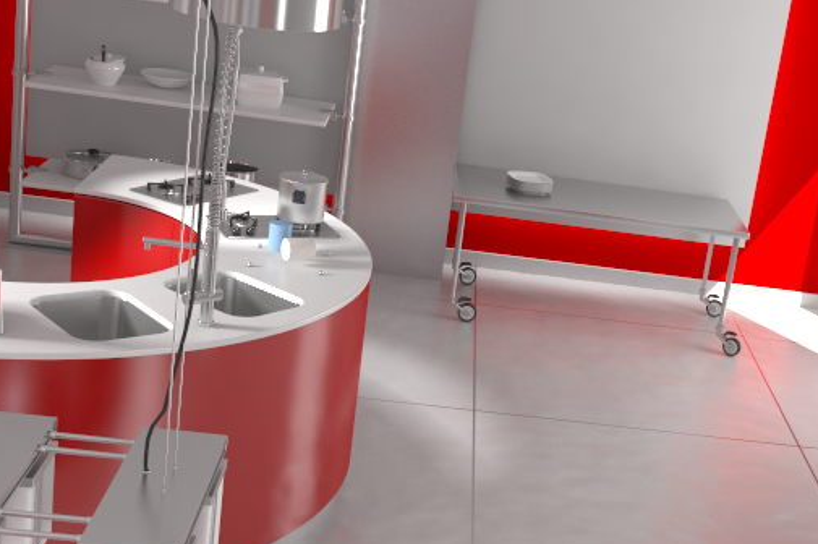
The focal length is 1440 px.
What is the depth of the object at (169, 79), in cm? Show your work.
Endpoints: (140, 75), (191, 78)
Actual size: about 26.4 cm
Size in the image = sqrt((191 - 140)^2 + (78 - 75)^2) = 51 px
Distance from the camera = focal length * actual size / size in the image = 1440 * 26.4 / 51 = 745.4 cm
